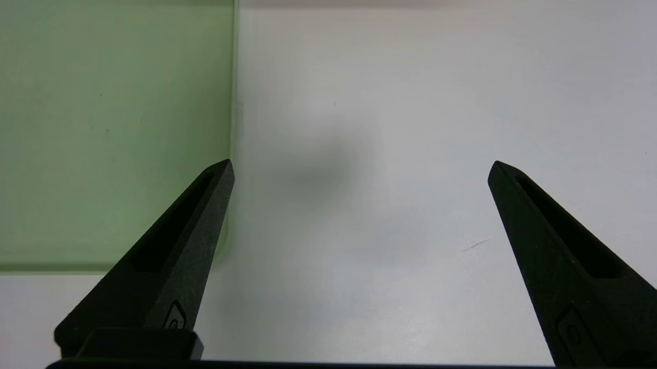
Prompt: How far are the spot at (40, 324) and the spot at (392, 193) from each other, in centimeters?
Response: 30.0cm

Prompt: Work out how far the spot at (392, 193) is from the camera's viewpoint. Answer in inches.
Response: 10.9in

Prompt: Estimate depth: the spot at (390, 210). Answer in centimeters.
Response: 27.6cm

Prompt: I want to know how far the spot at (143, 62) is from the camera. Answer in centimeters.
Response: 28.2cm

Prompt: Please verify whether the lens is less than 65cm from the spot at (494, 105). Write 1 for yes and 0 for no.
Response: 1

